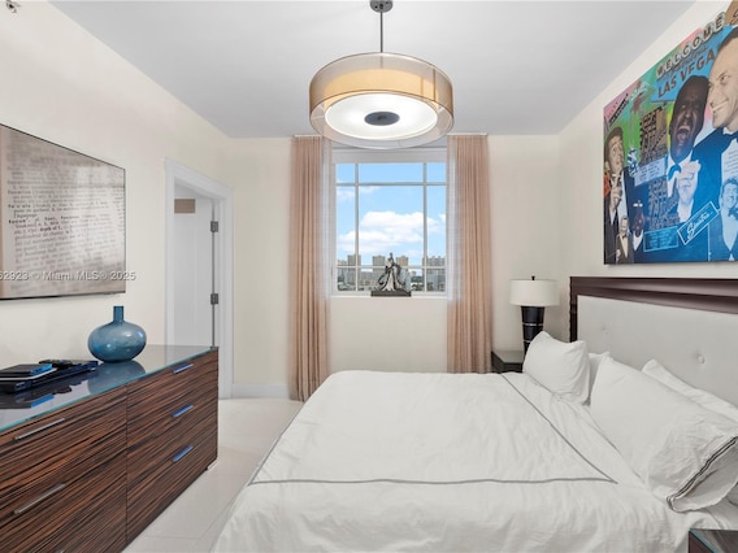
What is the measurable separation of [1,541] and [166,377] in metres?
0.92

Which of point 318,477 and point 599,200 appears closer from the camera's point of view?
point 318,477

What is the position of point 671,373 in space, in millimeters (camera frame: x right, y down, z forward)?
(1488, 476, 1882)

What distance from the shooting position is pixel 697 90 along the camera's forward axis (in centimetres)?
185

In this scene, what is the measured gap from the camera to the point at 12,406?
147 cm

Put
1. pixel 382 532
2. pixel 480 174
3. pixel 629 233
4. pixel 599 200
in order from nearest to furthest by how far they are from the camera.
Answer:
pixel 382 532 < pixel 629 233 < pixel 599 200 < pixel 480 174

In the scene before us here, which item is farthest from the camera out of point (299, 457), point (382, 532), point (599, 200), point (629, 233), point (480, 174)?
point (480, 174)

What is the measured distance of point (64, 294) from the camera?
216 centimetres

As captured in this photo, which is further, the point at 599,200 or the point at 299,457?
the point at 599,200

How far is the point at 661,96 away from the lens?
2.14 metres

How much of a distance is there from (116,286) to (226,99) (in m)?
1.67

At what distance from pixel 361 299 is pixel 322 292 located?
0.40 meters

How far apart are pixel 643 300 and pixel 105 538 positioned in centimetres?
291

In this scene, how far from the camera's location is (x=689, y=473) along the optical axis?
1248 mm

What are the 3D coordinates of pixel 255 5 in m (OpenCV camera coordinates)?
(-0.59, -1.42, 2.10)

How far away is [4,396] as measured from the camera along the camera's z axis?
1.58 m

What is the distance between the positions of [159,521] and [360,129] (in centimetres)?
232

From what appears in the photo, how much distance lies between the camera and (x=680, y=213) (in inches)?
77.5

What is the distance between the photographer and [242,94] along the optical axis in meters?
3.10

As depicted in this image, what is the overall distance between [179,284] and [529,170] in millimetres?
3740

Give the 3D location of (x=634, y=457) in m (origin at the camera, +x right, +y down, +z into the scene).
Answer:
(1.00, 0.68, 1.45)

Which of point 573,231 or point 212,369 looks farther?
point 573,231

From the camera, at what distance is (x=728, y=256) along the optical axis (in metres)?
1.67
